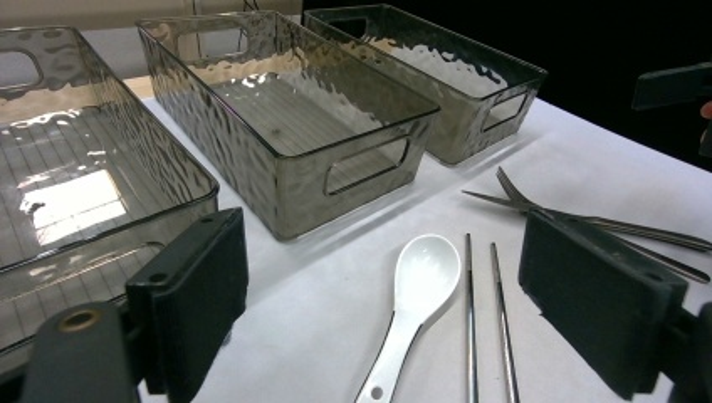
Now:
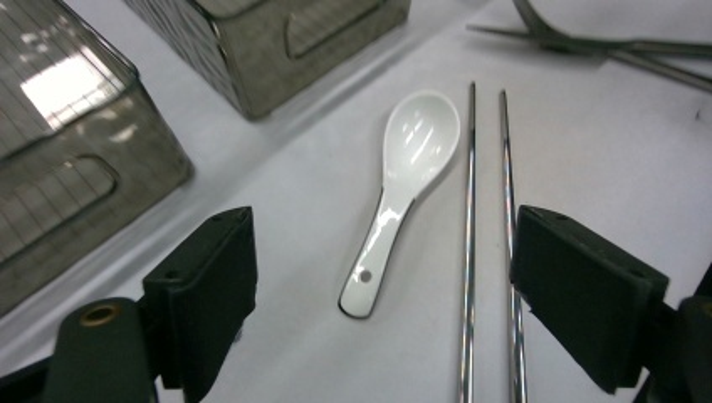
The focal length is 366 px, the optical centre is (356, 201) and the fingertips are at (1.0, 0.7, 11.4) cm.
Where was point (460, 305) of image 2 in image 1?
out of view
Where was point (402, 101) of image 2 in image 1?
[412, 240]
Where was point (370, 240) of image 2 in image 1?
[381, 359]
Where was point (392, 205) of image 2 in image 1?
[402, 328]
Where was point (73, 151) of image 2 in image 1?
[145, 238]
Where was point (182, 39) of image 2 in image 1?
[237, 169]
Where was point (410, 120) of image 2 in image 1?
[419, 254]
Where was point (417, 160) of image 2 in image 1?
[424, 289]
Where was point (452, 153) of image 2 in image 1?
[454, 287]
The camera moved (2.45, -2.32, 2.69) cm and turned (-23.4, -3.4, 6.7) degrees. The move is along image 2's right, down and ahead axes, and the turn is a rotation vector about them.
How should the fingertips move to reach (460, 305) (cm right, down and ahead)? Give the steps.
Match in image 1: out of view, so can't triangulate
Depth ≈ 18.7 cm
Right of the camera = (x − centre x) × depth / focal length = (460 − 356) × 18.7 / 366 = 5.3 cm
Down from the camera = (y − centre y) × depth / focal length = (305 − 201) × 18.7 / 366 = 5.3 cm
Offset = (right, down, depth) − fingertips = (5.3, 5.3, 18.7) − (1.0, 0.7, 11.4) = (4.3, 4.6, 7.3) cm
Between the fingers? no
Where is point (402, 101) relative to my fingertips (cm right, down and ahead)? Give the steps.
Match in image 1: (412, 240)
Lens distortion: small
With the camera's turn undone = (412, 240) rotated by (23.4, 3.4, -6.7) degrees = (433, 78)
Disparity in x = 433 − 402 = 31 px
Pixels from centre = 433 − 356 = 77 px
Depth = (focal length × move right − pixels from centre × move ahead) / disparity = (366 × 2.45 − 77 × 2.69) / 31 = (896.7 − 207.13) / 31 = 689.57 / 31 = 22.2 cm
Right of the camera = (x − centre x) × depth / focal length = (402 − 356) × 22.2 / 366 = 2.8 cm
Down from the camera = (y − centre y) × depth / focal length = (101 − 201) × 22.2 / 366 = -6.1 cm
Offset = (right, down, depth) − fingertips = (2.8, -6.1, 22.2) − (1.0, 0.7, 11.4) = (1.8, -6.8, 10.8) cm
Between the fingers? no
